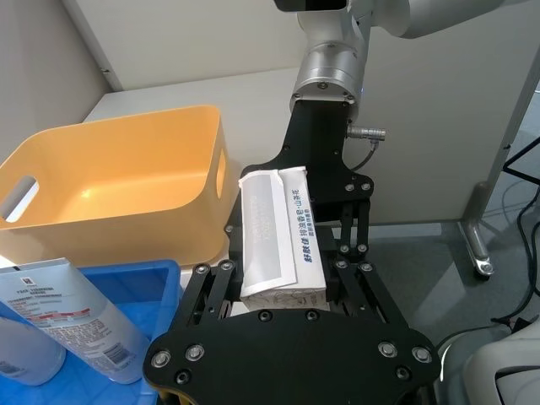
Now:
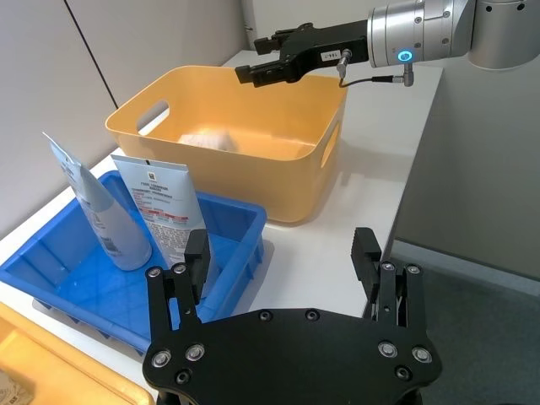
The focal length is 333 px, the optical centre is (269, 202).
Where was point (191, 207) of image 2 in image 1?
[88, 296]
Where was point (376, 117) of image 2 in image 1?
[258, 128]
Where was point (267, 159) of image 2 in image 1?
[160, 211]
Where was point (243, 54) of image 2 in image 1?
[108, 98]
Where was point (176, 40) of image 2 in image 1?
[23, 104]
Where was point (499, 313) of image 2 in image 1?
[418, 260]
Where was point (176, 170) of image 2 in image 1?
[55, 265]
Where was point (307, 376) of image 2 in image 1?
on the gripper
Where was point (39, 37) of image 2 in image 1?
out of view
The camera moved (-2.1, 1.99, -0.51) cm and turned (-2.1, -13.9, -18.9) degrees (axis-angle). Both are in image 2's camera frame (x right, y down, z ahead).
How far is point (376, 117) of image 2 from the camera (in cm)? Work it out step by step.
Same point in image 1: (258, 128)
Lens distortion: small
Corrected for the turn = (258, 128) rotated by (2.1, 13.9, 18.9) degrees = (367, 127)
Shift in y = 127 − 117 = 10 px
Pixels from centre = 127 − 202 = -75 px
Depth = (focal length × move down − pixels from centre × move ahead) / shift = (333 × 1.99 − (-75) × (-0.51)) / 10 = (662.67 − 38.25) / 10 = 624.42 / 10 = 62.4 cm
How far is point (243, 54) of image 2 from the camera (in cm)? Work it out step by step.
Same point in image 1: (108, 98)
Lens distortion: small
Corrected for the turn = (108, 98) rotated by (2.1, 13.9, 18.9) degrees = (237, 61)
Shift in y = 61 − 54 = 7 px, too small to triangulate
Depth by eye ≈ 89.7 cm
